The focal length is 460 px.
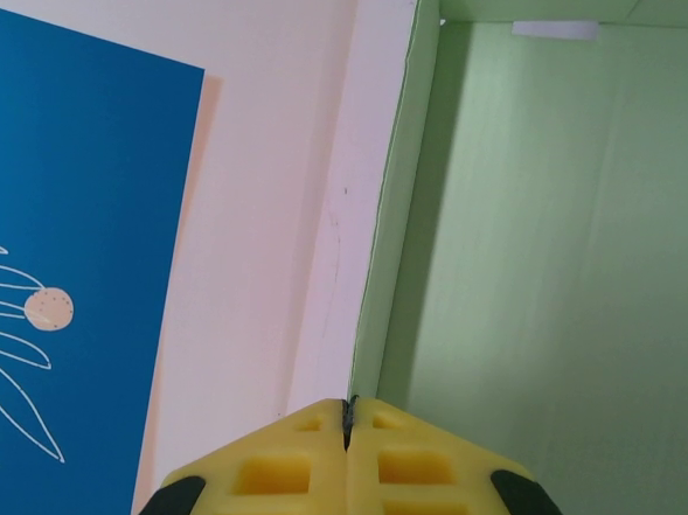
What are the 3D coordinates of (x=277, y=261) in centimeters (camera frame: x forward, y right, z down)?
(44.4, -6.4, 0.3)

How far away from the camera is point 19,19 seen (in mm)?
357

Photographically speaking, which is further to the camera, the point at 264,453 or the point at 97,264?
the point at 97,264

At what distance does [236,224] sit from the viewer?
0.43 m

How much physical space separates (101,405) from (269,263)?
0.630 ft

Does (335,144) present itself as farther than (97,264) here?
Yes

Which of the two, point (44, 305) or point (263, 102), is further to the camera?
point (263, 102)

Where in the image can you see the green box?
[551, 268]

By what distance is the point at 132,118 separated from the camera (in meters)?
0.39

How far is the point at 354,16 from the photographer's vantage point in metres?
0.45

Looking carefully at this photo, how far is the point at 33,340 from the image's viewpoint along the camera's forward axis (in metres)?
0.37

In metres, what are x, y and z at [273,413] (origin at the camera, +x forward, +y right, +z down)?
(0.452, -0.069, 0.154)

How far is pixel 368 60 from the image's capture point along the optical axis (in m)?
0.39

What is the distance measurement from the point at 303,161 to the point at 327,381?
21.0 centimetres

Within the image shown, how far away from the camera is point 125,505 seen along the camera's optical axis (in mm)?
409

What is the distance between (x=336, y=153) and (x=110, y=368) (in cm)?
27.7

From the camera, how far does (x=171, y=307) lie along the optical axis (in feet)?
1.35

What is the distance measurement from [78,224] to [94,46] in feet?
0.49
